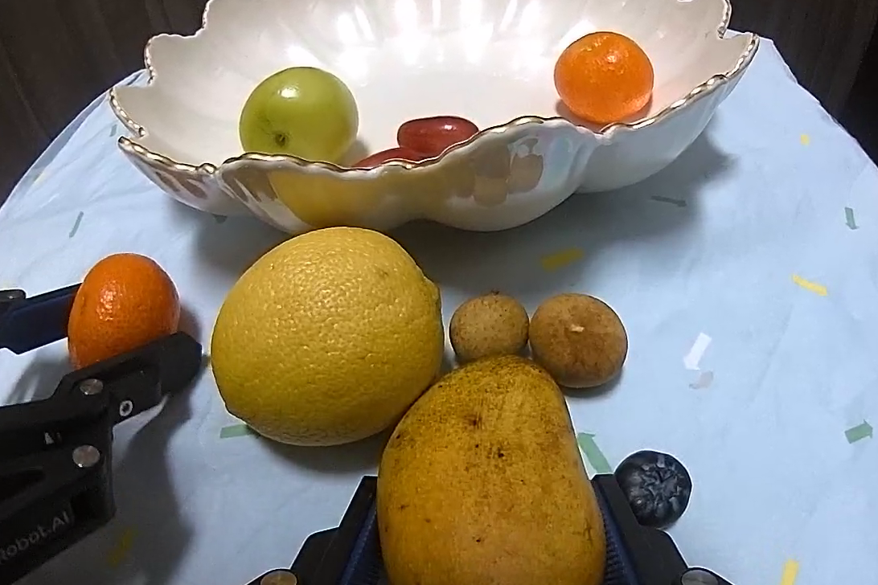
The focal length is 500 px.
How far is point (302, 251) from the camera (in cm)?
10.5
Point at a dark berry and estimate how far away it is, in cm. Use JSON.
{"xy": [654, 488], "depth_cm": 11.3}
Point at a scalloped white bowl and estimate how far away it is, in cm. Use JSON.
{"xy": [560, 174], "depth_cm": 12.1}
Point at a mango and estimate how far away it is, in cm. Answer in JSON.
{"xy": [492, 512], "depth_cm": 8.8}
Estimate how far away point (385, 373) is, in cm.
10.4
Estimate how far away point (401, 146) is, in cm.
17.8
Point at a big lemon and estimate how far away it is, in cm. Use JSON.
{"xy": [327, 335], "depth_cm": 9.7}
